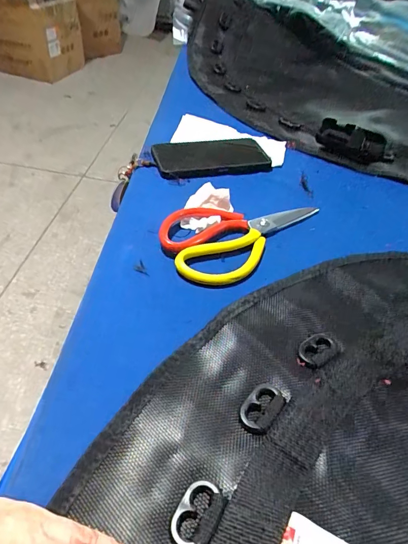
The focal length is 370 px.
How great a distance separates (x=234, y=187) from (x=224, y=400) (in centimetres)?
32.1

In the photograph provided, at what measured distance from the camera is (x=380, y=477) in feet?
0.864

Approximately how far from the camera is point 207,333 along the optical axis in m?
0.329

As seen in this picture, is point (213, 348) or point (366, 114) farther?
point (366, 114)

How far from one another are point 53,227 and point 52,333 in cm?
55.4

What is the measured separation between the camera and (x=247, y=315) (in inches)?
13.51

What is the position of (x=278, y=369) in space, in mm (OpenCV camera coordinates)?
(62, 81, 308)

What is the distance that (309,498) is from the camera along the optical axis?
243mm

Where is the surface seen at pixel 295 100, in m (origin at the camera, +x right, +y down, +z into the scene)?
(0.216, -0.404, 0.870)

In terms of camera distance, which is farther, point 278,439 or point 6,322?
point 6,322

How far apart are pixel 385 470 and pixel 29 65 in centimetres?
287.7

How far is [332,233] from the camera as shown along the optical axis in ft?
1.683

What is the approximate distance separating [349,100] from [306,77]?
6.42 inches

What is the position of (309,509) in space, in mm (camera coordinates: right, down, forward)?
(68, 153, 238)

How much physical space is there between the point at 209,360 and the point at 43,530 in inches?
6.15

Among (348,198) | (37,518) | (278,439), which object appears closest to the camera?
(37,518)

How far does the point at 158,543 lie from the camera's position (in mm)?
218

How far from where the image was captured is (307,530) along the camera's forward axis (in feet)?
0.732

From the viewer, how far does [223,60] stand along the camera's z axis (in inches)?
33.60

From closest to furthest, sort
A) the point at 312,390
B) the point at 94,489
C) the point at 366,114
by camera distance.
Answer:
the point at 94,489, the point at 312,390, the point at 366,114

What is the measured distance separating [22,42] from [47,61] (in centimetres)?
17.1

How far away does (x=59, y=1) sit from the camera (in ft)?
6.807

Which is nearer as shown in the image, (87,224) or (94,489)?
(94,489)
